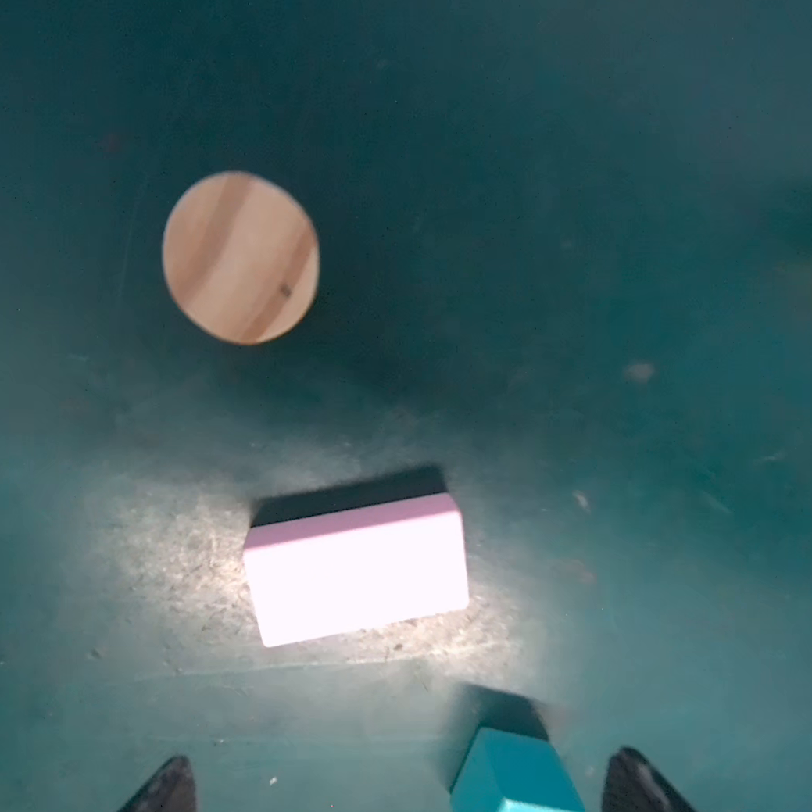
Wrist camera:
If someone said the teal cube at column 516, row 803 is to the right of the pink block at column 359, row 569 in this photo, would they be wrong? Return JSON.

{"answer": "no"}

Scanning the photo from left to right, which object comes up first: the teal cube at column 516, row 803 or the pink block at column 359, row 569? Return JSON.

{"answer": "the pink block"}

Tearing strips off a print of this image starting at its bottom, which of the pink block at column 359, row 569 or the teal cube at column 516, row 803 is torn away first? Return JSON.

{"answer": "the teal cube"}

